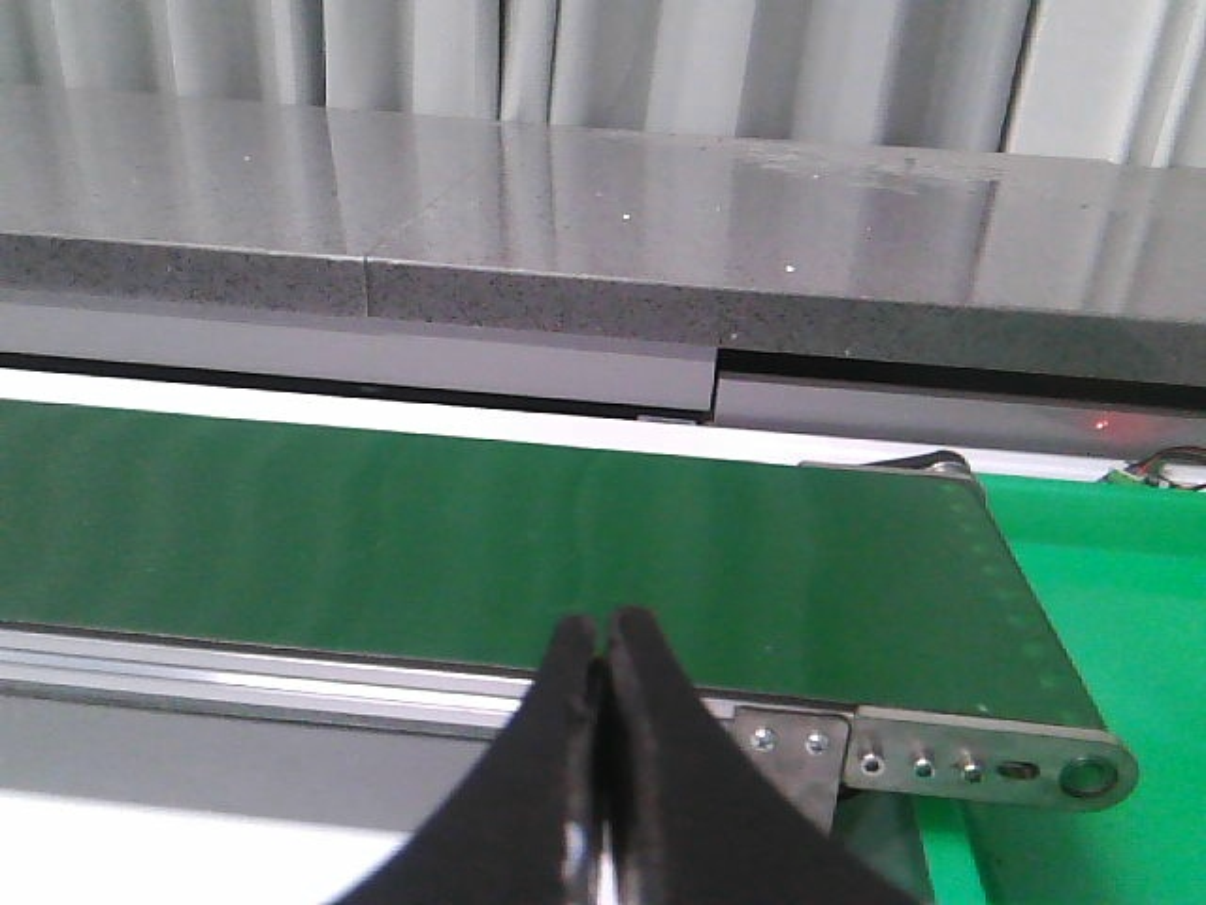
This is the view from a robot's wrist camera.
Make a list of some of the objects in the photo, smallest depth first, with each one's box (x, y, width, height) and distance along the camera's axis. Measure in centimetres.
- dark green metal plate: [0, 402, 1102, 326], 32.8 cm
- black cable: [1123, 445, 83, 47], 55.5 cm

